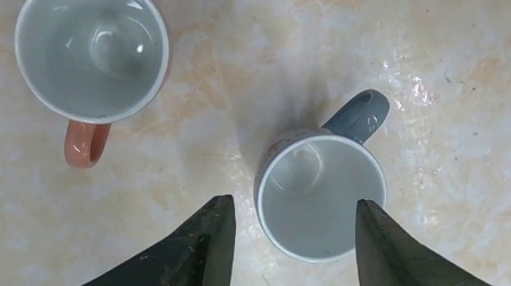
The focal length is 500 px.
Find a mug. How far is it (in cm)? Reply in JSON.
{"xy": [92, 34], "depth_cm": 29.7}
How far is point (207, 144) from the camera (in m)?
0.329
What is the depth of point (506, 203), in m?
0.373
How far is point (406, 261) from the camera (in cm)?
9.4
